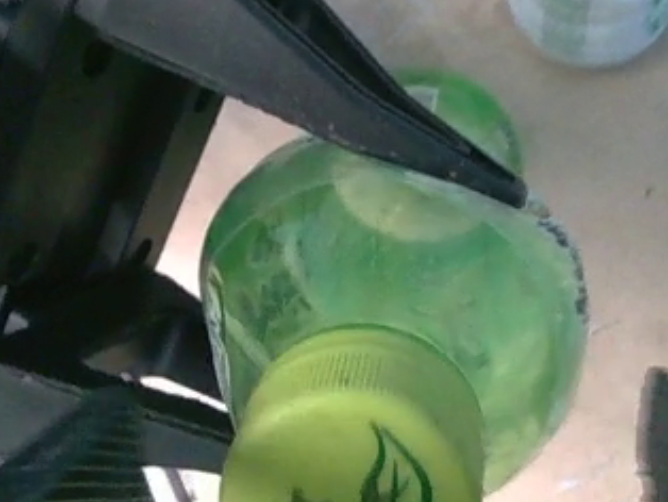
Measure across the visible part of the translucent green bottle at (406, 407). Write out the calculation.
True span ≈ 5.4 cm
Endpoints: (215, 348), (538, 448)
Apparent span = √((538 - 215)² + (448 - 348)²) = 338 px
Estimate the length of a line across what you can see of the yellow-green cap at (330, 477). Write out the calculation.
True span ≈ 2.8 cm
Endpoints: (224, 477), (481, 477)
Apparent span = 481 - 224 = 257 px
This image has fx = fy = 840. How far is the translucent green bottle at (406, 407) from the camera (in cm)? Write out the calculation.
Distance = focal length · true span / apparent span = 840 · 5.4 / 338 = 13.4 cm
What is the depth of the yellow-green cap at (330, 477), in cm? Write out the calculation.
Distance = focal length · true span / apparent span = 840 · 2.8 / 257 = 9.2 cm
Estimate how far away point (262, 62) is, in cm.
13.3
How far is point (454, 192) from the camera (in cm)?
13.2
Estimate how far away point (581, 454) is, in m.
0.300
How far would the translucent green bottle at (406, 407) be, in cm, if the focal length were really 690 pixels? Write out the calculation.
Distance = focal length · true span / apparent span = 690 · 5.4 / 338 = 11.0 cm
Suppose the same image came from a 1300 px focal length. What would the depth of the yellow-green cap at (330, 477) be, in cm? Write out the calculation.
Distance = focal length · true span / apparent span = 1300 · 2.8 / 257 = 14.2 cm
